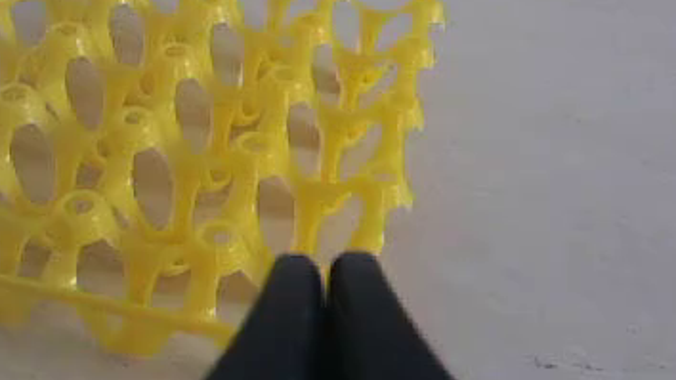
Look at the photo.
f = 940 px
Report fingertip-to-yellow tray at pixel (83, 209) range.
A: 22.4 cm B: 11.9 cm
A
